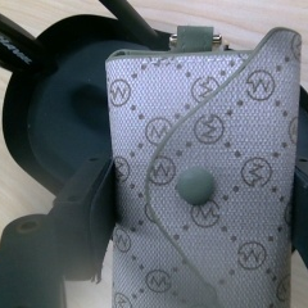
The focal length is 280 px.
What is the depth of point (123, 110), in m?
0.08
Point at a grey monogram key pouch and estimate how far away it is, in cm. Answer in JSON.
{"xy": [207, 128], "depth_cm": 7.7}
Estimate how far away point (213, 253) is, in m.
0.08
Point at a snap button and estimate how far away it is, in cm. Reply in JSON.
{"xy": [194, 186], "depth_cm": 7.8}
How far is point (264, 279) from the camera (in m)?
0.08
